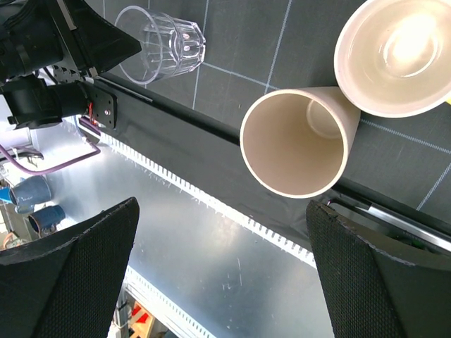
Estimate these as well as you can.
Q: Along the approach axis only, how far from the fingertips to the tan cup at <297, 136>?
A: 13.3 cm.
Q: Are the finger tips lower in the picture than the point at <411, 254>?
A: No.
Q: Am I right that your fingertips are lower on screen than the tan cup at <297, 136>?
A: Yes.
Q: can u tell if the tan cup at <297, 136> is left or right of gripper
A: Right.
